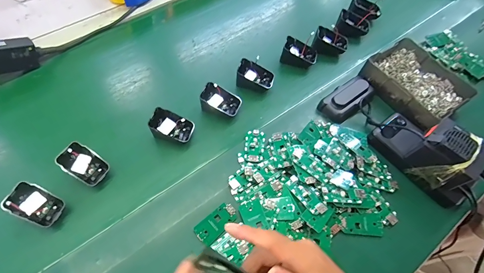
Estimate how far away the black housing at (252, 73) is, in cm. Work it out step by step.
Opposite edges: (237, 70), (272, 84)
True size: about 7.1 cm
Apparent size = sqrt((272 - 237)^2 + (84 - 70)^2) = 38 px
Focal length: about 270 px
Distance from the camera = focal length * true size / apparent size = 270 * 7.1 / 38 = 50.4 cm
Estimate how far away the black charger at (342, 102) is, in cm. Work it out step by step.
Opposite edges: (324, 116), (368, 82)
True size: about 10.0 cm
Apparent size = sqrt((368 - 324)^2 + (116 - 82)^2) = 56 px
Distance from the camera = focal length * true size / apparent size = 270 * 10.0 / 56 = 48.2 cm
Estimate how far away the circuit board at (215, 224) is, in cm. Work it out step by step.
Opposite edges: (198, 239), (234, 208)
True size: about 6.7 cm
Apparent size = sqrt((234 - 198)^2 + (239 - 208)^2) = 48 px
Distance from the camera = focal length * true size / apparent size = 270 * 6.7 / 48 = 37.7 cm
